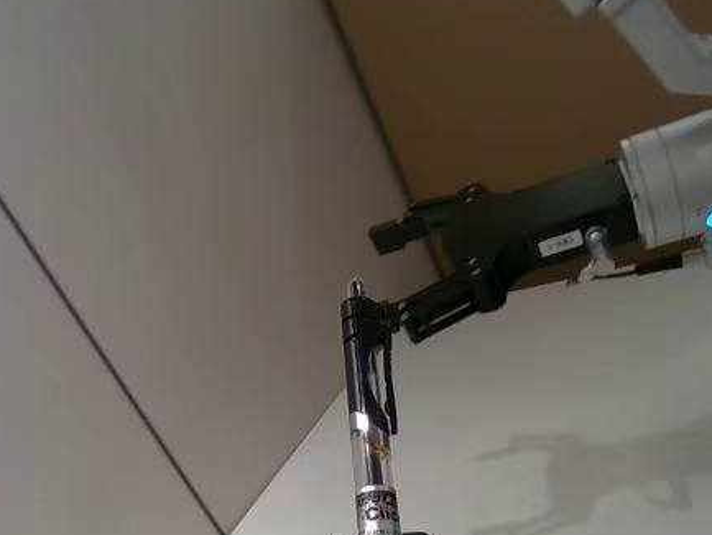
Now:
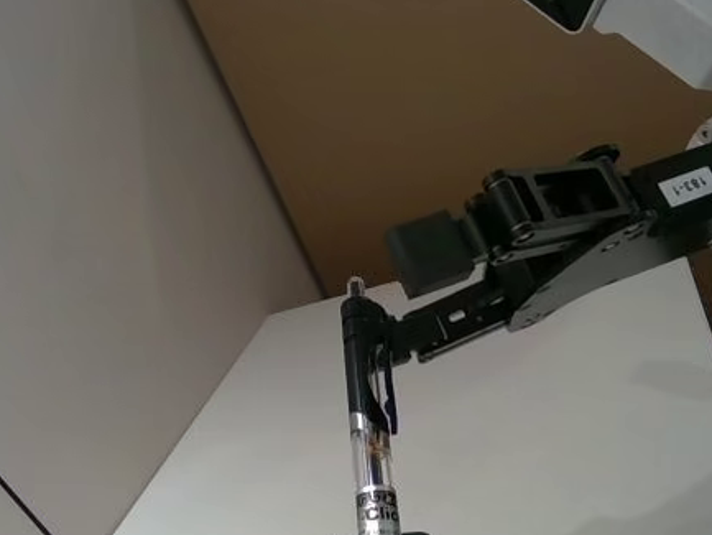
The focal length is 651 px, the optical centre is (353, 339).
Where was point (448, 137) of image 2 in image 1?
[584, 143]
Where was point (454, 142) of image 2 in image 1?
[591, 147]
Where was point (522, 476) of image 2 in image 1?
[649, 476]
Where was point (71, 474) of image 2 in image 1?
[220, 446]
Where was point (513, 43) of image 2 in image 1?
hidden
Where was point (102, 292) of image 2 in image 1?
[252, 284]
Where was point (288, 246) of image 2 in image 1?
[418, 248]
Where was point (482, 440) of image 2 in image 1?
[609, 439]
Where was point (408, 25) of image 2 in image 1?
[549, 33]
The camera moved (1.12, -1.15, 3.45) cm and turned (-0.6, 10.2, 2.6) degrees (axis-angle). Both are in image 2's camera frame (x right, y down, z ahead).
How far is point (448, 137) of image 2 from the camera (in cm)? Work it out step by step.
Match in image 1: (584, 143)
Lens distortion: small
Without the rotation = (584, 143) rotated by (0.6, -10.2, -2.6) degrees = (452, 137)
Parallax in x = 452 - 448 = 4 px, too small to triangulate
Estimated depth: about 74.8 cm
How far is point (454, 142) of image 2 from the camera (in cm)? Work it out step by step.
Match in image 1: (591, 147)
Lens distortion: small
Without the rotation = (591, 147) rotated by (0.6, -10.2, -2.6) degrees = (458, 141)
Parallax in x = 458 - 454 = 4 px, too small to triangulate
Estimated depth: about 74.9 cm
